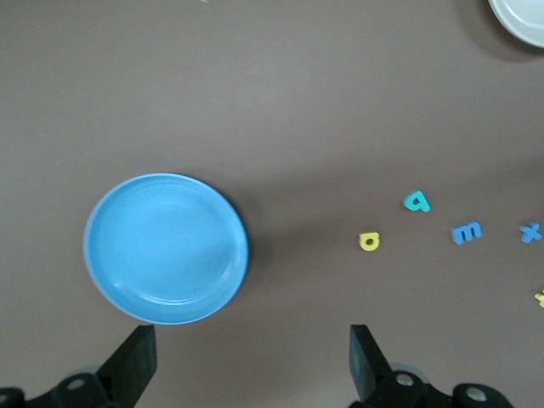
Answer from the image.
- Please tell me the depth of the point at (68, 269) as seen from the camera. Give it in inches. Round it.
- 17in.
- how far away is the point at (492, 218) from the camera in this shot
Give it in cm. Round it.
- 45cm.
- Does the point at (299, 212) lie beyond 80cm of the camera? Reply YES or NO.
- NO.
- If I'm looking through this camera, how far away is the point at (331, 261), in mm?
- 448mm.
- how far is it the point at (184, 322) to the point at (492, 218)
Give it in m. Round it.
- 0.44m.
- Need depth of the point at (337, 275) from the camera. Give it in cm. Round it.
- 45cm.
